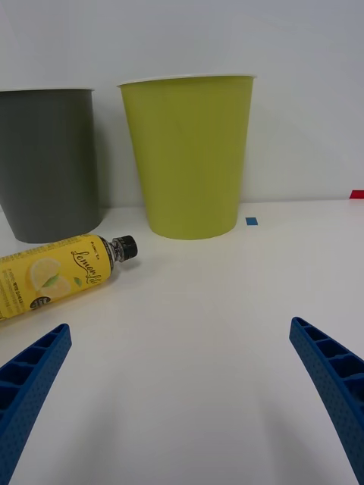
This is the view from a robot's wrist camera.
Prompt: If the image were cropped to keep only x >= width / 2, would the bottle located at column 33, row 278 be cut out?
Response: Yes

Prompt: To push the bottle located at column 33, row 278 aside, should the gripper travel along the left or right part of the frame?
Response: Left

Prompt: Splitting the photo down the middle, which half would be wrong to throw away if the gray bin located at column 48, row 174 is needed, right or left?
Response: Left

